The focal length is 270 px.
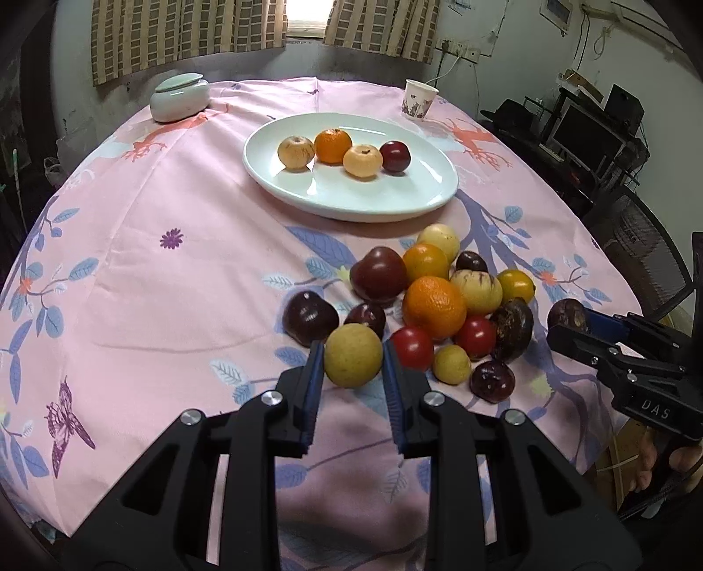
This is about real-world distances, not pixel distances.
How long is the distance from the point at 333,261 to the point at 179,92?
1.616ft

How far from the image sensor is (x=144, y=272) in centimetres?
18.2

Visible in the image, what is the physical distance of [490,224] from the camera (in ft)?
0.967

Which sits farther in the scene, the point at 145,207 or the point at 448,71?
the point at 448,71

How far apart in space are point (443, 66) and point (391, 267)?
1341 mm

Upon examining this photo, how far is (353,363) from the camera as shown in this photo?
0.360 ft

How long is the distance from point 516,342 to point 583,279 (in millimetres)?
220

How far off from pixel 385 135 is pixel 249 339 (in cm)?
34.6

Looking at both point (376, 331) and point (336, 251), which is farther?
point (336, 251)

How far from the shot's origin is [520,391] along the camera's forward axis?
0.543ft

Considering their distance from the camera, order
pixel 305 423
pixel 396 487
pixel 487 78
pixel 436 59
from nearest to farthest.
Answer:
pixel 305 423, pixel 396 487, pixel 436 59, pixel 487 78

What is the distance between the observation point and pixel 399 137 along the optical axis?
0.363 meters

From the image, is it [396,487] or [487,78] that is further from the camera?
[487,78]

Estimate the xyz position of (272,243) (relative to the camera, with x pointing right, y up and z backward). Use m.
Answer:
(-0.067, 0.030, -0.221)

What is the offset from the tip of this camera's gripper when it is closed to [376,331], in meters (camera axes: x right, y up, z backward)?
(0.016, 0.003, -0.031)

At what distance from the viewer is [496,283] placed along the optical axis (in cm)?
17.7

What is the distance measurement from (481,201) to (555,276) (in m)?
0.139

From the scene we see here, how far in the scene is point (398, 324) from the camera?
0.623 ft

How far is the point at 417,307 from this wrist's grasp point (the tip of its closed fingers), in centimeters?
5.8

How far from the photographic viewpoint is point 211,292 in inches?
7.23

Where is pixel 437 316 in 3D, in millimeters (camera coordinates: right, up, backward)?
(54, -24, -162)

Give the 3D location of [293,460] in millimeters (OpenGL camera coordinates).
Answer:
(-31, -99, -120)

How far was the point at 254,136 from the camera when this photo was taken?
283mm

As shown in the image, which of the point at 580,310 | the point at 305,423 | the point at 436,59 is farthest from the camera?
the point at 436,59

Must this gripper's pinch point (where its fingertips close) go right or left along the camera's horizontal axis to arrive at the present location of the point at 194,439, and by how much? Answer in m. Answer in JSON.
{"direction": "left", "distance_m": 0.042}

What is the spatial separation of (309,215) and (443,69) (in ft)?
4.205

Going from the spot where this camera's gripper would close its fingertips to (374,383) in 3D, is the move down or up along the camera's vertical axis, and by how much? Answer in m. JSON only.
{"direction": "down", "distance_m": 0.031}
